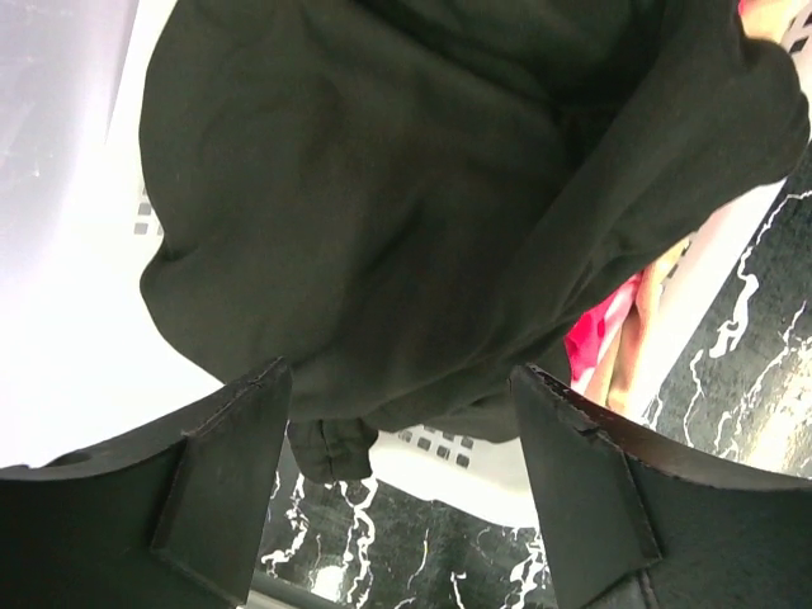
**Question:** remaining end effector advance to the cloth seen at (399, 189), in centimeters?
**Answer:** About 6.1 cm.

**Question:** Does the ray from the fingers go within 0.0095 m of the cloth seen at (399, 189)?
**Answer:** no

